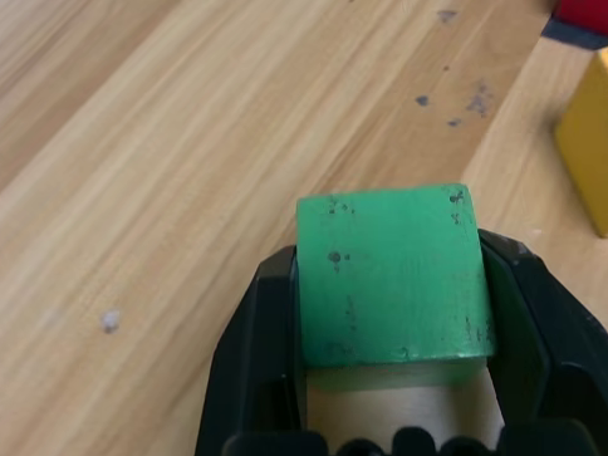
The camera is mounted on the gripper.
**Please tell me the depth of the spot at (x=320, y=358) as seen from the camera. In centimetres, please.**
10.1 centimetres

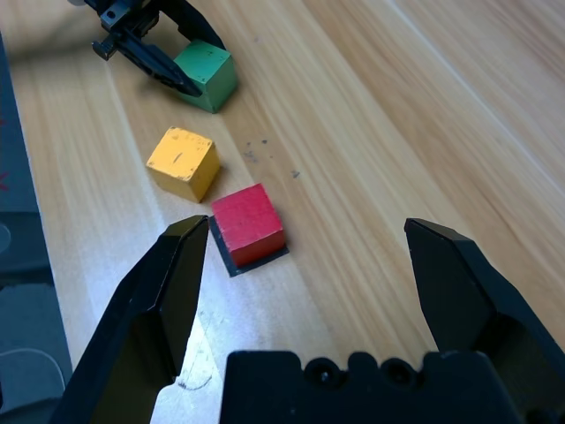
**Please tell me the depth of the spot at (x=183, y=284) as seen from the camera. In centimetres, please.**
9.7 centimetres

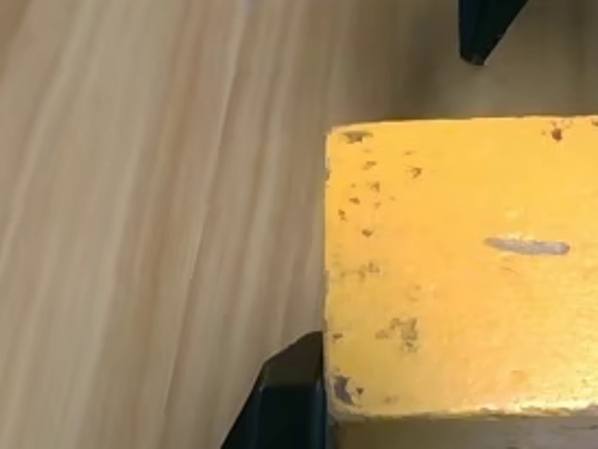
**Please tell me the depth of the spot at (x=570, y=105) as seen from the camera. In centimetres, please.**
28.8 centimetres

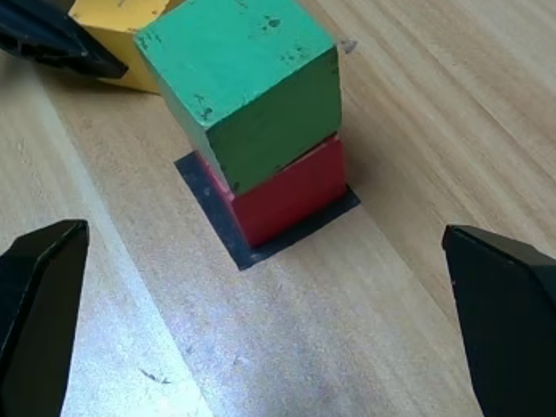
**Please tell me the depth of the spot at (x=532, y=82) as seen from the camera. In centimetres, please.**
23.7 centimetres

